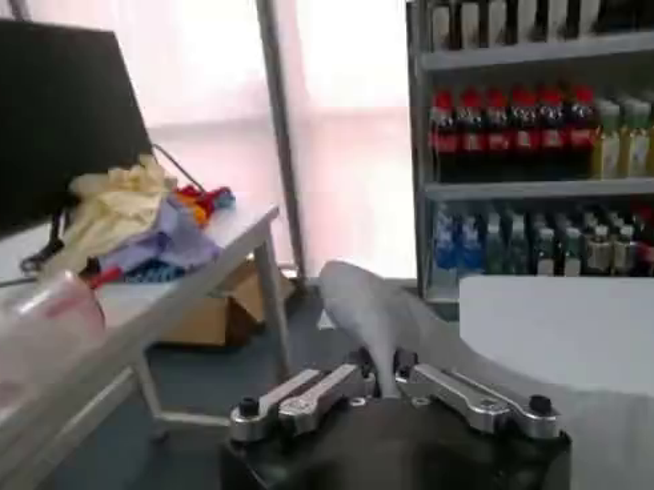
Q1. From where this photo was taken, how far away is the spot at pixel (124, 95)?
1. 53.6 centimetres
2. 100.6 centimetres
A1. 2

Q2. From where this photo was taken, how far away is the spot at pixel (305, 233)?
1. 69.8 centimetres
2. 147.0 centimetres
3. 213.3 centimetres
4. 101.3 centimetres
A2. 3

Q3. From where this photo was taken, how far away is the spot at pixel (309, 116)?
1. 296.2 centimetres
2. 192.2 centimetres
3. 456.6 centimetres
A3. 2

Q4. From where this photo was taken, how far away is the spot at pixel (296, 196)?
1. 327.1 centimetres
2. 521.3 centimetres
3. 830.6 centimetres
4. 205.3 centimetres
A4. 4

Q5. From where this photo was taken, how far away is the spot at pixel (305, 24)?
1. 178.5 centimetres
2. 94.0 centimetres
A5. 1

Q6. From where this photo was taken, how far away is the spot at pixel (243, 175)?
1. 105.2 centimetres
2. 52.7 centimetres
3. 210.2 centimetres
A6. 3

